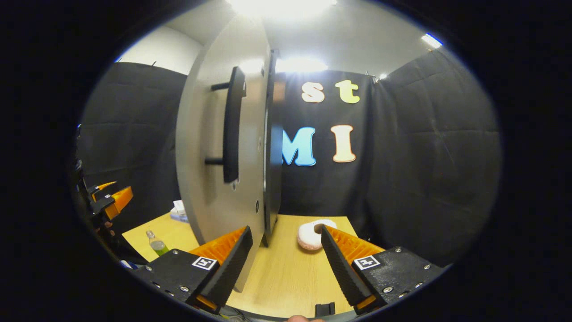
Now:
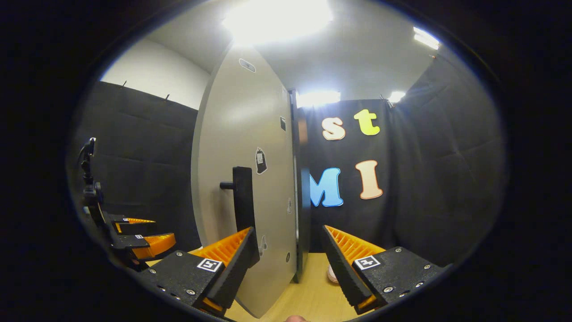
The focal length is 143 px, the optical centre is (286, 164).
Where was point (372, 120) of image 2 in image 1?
[353, 91]
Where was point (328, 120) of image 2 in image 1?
[309, 84]
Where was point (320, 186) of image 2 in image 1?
[293, 144]
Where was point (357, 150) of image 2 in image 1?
[334, 115]
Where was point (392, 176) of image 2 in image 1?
[367, 143]
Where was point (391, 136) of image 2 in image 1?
[370, 107]
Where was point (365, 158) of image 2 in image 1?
[342, 122]
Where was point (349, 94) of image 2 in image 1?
[334, 65]
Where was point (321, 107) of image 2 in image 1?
[304, 72]
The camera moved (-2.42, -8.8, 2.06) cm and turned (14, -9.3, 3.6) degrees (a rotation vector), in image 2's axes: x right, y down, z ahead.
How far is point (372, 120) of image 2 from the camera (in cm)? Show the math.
Match in image 1: (353, 91)
Lens distortion: too large to triangulate
Depth by eye ≈ 94.8 cm
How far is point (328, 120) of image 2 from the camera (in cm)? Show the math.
Match in image 1: (309, 84)
Lens distortion: too large to triangulate
Depth by eye ≈ 107.0 cm
